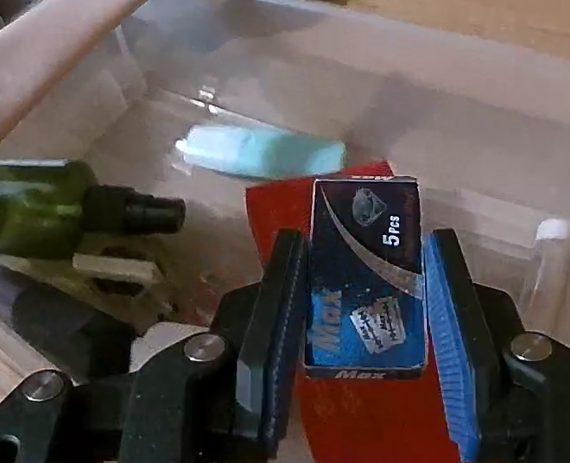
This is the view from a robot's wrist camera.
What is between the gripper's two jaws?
A small dark blue box
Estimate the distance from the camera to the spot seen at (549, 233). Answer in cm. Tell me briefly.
18.3cm, roughly.
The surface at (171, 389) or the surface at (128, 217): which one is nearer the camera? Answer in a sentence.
It looks like the surface at (171, 389) is nearer.
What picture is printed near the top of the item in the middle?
A diamond or gem
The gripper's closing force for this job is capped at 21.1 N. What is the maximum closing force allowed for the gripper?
The closing force is capped at 21.1 N.
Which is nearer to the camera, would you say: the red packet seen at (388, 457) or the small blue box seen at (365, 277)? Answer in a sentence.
Pretty sure it's the small blue box.
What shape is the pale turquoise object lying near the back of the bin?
It is long and rounded, with a narrow tip at its left end.
